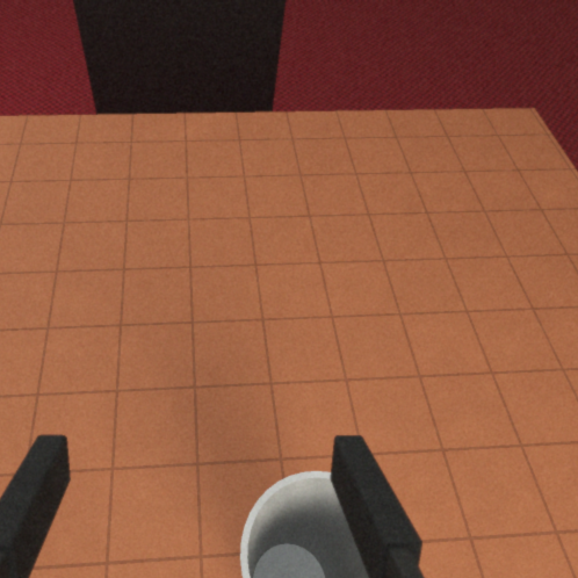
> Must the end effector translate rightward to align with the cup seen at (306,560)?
yes
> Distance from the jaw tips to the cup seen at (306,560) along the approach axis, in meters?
0.139
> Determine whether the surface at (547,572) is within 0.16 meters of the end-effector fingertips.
no
